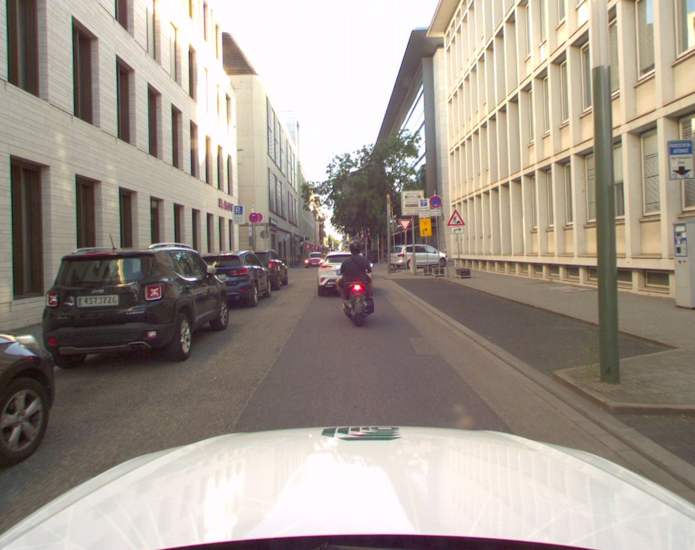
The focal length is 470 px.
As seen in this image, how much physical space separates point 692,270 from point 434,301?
6.26m

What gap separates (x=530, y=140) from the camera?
17.5 metres

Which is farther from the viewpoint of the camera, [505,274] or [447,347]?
[505,274]

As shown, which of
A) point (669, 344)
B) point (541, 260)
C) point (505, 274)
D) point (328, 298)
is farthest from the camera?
point (505, 274)

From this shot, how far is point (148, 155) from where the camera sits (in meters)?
16.8

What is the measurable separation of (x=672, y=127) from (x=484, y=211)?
1301cm

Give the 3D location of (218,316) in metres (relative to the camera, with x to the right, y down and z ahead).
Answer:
(-2.49, 0.79, 9.28)

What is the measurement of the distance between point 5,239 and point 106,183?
4584 mm

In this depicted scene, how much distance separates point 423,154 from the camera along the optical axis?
50675mm

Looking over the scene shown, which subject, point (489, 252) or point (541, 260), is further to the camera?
point (489, 252)

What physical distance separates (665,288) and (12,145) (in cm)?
1449

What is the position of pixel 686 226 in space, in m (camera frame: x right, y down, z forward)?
(6.23, -0.88, 8.54)

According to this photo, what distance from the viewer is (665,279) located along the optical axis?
10.6m

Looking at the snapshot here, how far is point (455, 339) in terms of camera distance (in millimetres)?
8102

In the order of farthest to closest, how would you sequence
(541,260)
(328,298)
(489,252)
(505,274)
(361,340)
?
(489,252) → (505,274) → (541,260) → (328,298) → (361,340)

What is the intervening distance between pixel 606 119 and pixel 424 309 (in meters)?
7.84

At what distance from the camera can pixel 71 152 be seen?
12.0m

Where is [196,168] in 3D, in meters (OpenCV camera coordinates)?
(-7.37, -5.17, 22.99)

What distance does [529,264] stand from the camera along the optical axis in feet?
58.8

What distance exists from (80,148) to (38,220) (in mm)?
2416

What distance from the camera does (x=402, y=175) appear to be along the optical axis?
4162 centimetres

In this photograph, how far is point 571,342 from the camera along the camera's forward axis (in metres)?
7.16

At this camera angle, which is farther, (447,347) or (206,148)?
(206,148)
